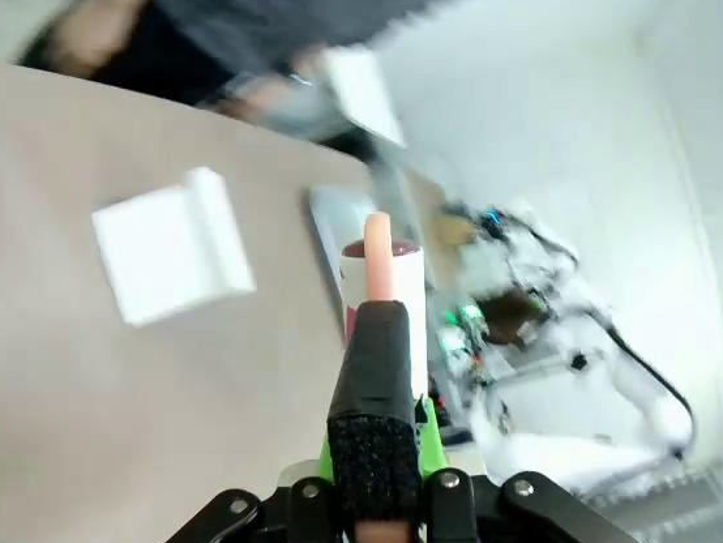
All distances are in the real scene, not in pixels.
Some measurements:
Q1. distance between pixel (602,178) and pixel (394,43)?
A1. 1.97 metres

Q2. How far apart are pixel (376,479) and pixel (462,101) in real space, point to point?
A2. 4.18 metres

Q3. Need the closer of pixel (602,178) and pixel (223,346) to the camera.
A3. pixel (223,346)

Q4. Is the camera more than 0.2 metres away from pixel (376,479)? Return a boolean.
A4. false

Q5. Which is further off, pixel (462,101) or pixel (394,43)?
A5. pixel (462,101)

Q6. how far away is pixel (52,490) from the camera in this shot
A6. 0.25 metres

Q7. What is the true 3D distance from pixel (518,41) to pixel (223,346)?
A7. 3.73 metres

